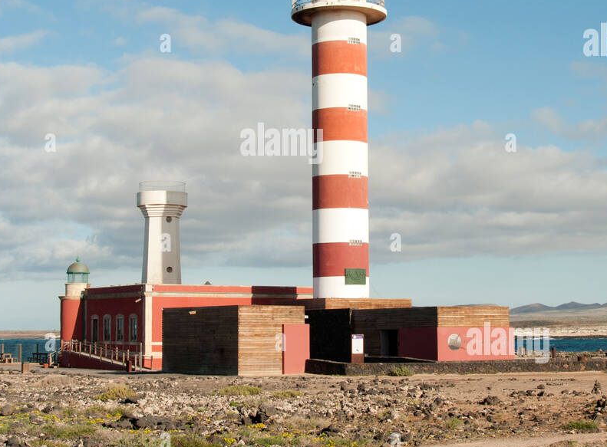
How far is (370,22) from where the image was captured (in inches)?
1906

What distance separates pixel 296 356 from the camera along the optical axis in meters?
41.6

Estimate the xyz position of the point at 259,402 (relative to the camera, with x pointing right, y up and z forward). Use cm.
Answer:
(-130, -529, 2805)

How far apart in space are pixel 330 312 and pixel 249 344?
18.3 ft

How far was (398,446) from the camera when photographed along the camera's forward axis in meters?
19.2

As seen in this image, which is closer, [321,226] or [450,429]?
[450,429]

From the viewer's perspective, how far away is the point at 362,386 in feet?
107

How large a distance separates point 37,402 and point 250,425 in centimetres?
902

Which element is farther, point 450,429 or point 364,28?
point 364,28

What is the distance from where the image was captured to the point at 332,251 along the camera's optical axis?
147 ft

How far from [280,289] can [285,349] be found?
506 inches

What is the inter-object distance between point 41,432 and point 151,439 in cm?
303

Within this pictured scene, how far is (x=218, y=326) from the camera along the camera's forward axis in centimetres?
4156

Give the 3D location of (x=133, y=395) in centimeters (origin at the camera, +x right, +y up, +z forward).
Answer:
(-545, -552, 3032)

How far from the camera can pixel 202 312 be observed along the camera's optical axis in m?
42.7

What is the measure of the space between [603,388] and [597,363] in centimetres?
981

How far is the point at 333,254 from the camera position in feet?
147

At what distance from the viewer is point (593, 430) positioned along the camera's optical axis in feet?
70.2

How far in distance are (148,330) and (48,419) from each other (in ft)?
90.1

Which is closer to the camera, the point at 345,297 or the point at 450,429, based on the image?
the point at 450,429

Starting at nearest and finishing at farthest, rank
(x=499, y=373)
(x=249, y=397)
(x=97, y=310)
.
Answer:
(x=249, y=397) < (x=499, y=373) < (x=97, y=310)

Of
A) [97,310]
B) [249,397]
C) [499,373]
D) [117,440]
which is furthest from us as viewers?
[97,310]

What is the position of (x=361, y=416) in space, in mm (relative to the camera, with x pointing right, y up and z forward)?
(1483, -4989, 24554)
